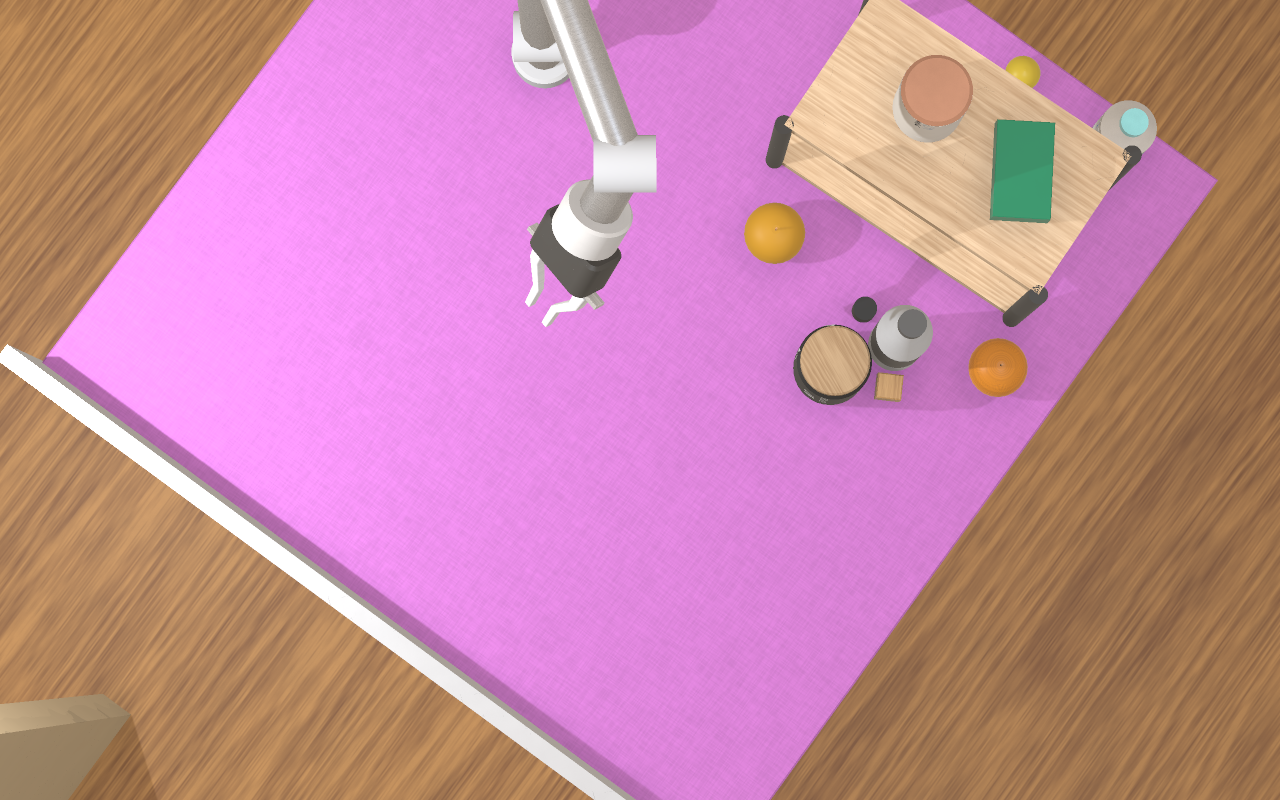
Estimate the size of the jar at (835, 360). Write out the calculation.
Physical size ≈ 8.9 cm
Edges: (803, 393), (860, 336)
Apparent size = √((860 − 803)² + (393 − 336)²) = 81 px
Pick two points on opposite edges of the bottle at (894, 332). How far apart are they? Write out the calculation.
Physical size ≈ 5.7 cm
Edges: (881, 319), (918, 356)
Apparent size = √((918 − 881)² + (356 − 319)²) = 52 px
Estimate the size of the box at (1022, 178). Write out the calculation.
Physical size ≈ 10.6 cm
Edges: (1020, 221), (1025, 121)
Apparent size = √((1025 − 1020)² + (221 − 121)²) = 100 px
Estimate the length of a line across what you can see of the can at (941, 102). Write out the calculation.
Physical size ≈ 7.1 cm
Edges: (901, 83), (964, 114)
Apparent size = √((964 − 901)² + (114 − 83)²) = 70 px
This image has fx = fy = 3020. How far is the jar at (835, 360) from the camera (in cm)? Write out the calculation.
Distance from the camera = focal length × physical size / apparent size = 3020 × 8.9 / 81 = 331.8 cm
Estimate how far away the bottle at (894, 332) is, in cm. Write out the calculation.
Distance from the camera = focal length × physical size / apparent size = 3020 × 5.7 / 52 = 331.0 cm
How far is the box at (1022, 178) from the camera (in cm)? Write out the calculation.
Distance from the camera = focal length × physical size / apparent size = 3020 × 10.6 / 100 = 320.1 cm
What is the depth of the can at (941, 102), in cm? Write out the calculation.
Distance from the camera = focal length × physical size / apparent size = 3020 × 7.1 / 70 = 306.3 cm
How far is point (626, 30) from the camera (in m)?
3.438
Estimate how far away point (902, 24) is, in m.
3.201
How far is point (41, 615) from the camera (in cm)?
399.3
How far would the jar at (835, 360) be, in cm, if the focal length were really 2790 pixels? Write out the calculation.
Distance from the camera = focal length × physical size / apparent size = 2790 × 8.9 / 81 = 306.6 cm
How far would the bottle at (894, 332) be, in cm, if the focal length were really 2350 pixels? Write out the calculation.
Distance from the camera = focal length × physical size / apparent size = 2350 × 5.7 / 52 = 257.6 cm
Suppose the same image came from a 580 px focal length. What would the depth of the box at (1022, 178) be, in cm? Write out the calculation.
Distance from the camera = focal length × physical size / apparent size = 580 × 10.6 / 100 = 61.5 cm
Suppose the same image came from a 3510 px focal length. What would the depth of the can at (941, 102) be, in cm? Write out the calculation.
Distance from the camera = focal length × physical size / apparent size = 3510 × 7.1 / 70 = 356.0 cm
